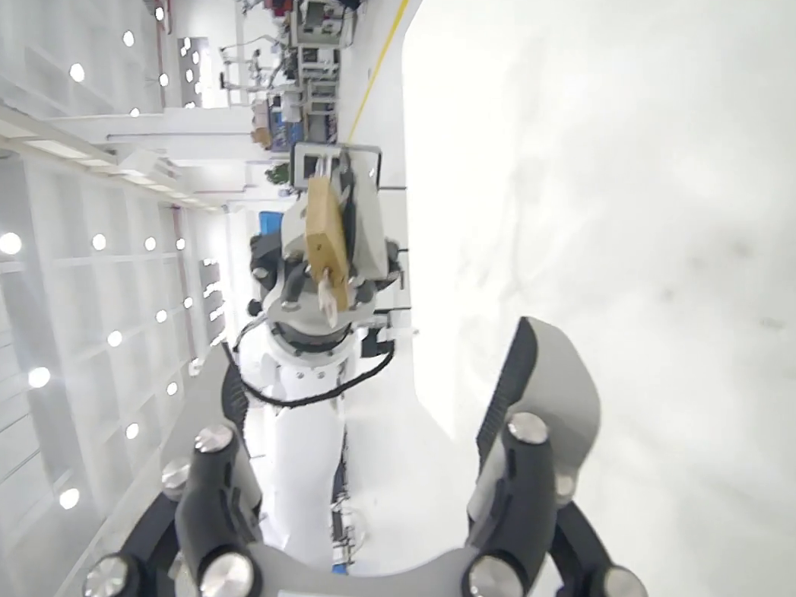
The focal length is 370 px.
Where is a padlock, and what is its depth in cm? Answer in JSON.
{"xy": [324, 230], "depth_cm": 13.5}
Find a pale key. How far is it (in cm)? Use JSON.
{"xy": [330, 299], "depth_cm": 15.0}
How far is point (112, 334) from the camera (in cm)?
409.7
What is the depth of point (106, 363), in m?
3.973
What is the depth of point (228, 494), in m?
0.076
